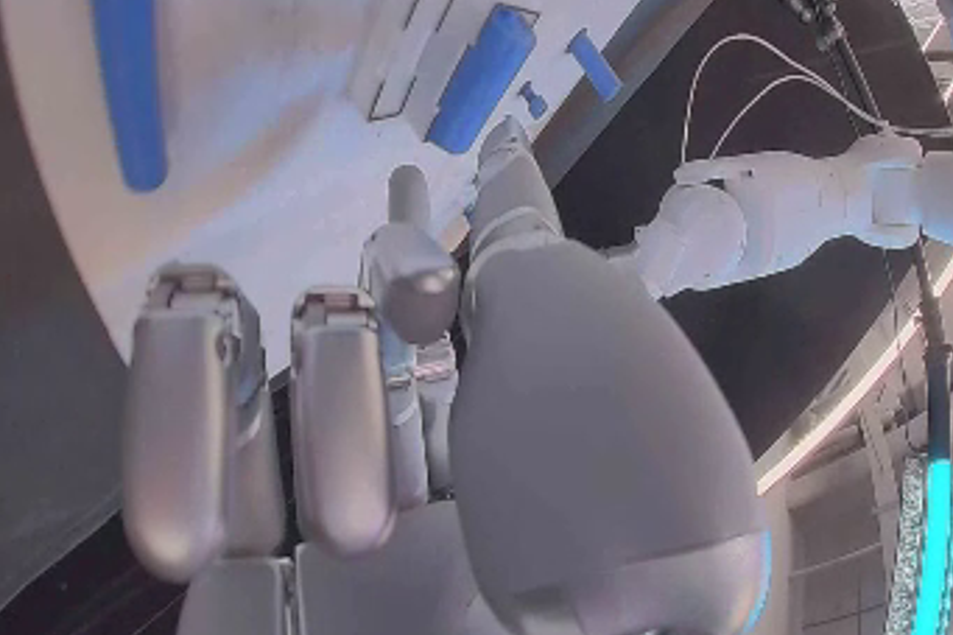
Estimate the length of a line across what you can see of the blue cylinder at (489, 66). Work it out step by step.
True span ≈ 6.2 cm
Edges: (442, 145), (522, 11)
Span in pixels = √((522 − 442)² + (145 − 11)²) = 156 px
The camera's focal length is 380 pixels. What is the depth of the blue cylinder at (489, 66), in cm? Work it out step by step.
Distance from the camera = focal length × true span / span in pixels = 380 × 6.2 / 156 = 15.1 cm
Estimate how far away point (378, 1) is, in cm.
11.7
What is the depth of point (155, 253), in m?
0.112
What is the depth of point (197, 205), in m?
0.117
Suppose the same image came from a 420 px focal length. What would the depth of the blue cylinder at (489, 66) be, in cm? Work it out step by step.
Distance from the camera = focal length × true span / span in pixels = 420 × 6.2 / 156 = 16.7 cm
